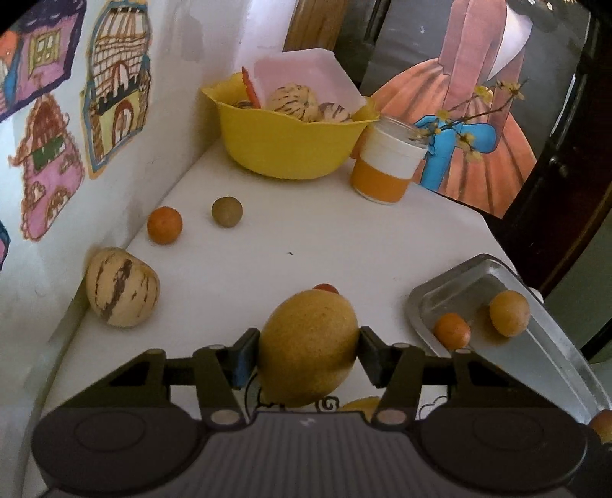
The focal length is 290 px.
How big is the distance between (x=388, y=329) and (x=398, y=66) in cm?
61.4

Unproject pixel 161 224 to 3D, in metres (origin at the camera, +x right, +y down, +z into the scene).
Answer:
(-0.113, -0.031, 0.197)

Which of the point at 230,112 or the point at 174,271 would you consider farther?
the point at 230,112

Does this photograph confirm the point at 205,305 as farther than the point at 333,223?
No

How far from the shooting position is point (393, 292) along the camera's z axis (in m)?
0.243

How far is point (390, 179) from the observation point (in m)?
0.337

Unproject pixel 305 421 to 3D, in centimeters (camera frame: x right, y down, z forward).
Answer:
(0.0, 3.6, 5.8)

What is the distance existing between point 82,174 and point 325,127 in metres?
0.215

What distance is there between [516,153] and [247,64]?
0.795 m

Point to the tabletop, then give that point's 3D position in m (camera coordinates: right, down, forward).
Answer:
(306, 249), at (-0.002, -0.014, 0.253)

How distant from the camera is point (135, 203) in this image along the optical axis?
0.627 ft

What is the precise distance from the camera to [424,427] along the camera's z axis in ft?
0.172

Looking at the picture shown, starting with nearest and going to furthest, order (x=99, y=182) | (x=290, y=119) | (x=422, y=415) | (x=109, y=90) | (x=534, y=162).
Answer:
1. (x=109, y=90)
2. (x=99, y=182)
3. (x=422, y=415)
4. (x=290, y=119)
5. (x=534, y=162)

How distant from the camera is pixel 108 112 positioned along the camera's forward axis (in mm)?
112

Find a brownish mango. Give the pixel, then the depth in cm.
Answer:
(308,346), 11.5 cm

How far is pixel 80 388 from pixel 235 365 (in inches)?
4.24

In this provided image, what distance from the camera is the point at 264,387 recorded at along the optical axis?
12.4 cm

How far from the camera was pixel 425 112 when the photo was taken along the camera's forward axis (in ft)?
1.928

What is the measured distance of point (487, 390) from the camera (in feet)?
0.204
